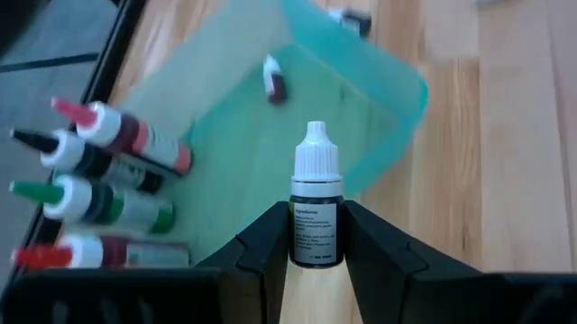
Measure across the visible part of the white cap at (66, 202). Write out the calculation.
Real size ≈ 2.8 cm
Edges: (62, 218), (75, 177)
Size in pixels = √((75 - 62)² + (218 - 177)²) = 43 px
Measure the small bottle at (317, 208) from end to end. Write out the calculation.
Real size ≈ 4.7 cm
Edges: (317, 121), (317, 267)
Size in pixels = 267 - 121 = 146 px
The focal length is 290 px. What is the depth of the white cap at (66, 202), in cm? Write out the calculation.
Distance = focal length · real size / size in pixels = 290 · 2.8 / 43 = 18.9 cm
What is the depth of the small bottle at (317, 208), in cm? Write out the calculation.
Distance = focal length · real size / size in pixels = 290 · 4.7 / 146 = 9.3 cm
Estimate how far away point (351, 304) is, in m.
0.199
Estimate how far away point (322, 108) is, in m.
0.256
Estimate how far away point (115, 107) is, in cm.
35.8
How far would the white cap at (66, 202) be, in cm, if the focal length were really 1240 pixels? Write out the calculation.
Distance = focal length · real size / size in pixels = 1240 · 2.8 / 43 = 80.7 cm
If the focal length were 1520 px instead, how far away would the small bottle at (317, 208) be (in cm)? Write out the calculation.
Distance = focal length · real size / size in pixels = 1520 · 4.7 / 146 = 48.9 cm
